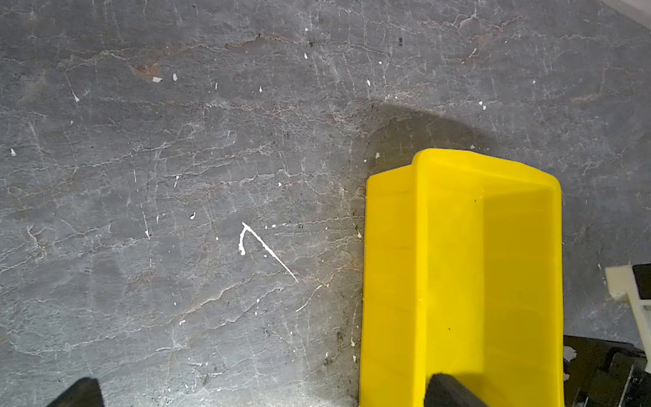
- For pixel (529, 148) and the bin at (514, 285), which is farther from the camera? Answer in a sentence.
- Pixel (529, 148), it's more distant.
- Does pixel (556, 64) fall at a range of less than 90 cm from the camera? Write 1 for yes and 0 for no.
- 1
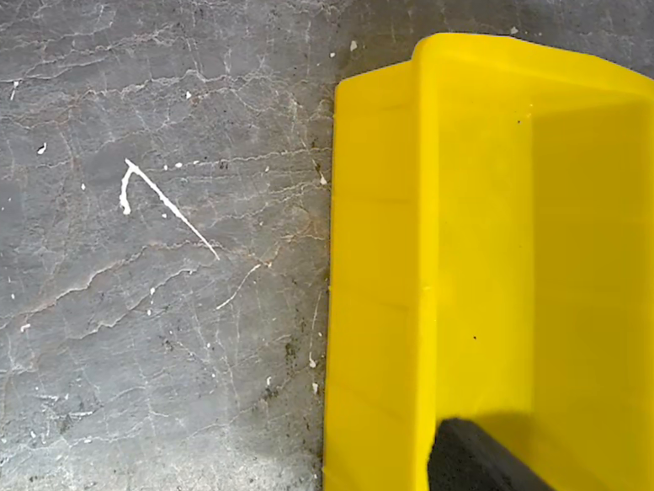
- Does pixel (380, 455) fall at a range of less than 20 cm from the camera? Write 1 for yes and 0 for no.
- 0
